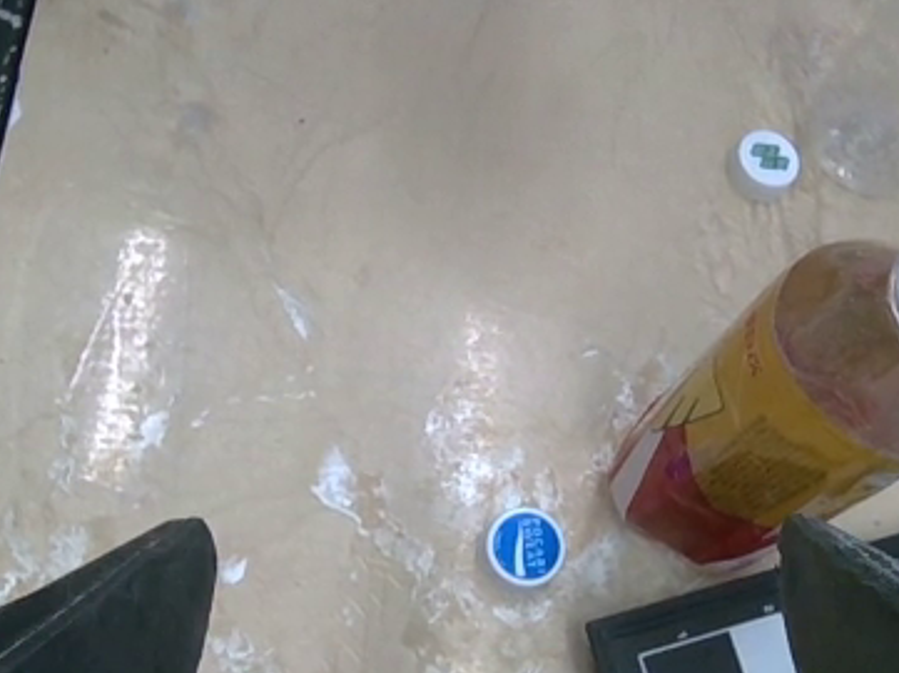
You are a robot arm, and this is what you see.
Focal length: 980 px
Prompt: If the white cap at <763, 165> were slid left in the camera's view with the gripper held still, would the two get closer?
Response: Yes

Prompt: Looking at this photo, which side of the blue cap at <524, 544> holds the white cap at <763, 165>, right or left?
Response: Right

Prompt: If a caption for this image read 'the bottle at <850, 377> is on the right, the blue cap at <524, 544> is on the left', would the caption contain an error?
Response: No

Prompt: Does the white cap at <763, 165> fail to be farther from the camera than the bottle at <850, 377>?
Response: No

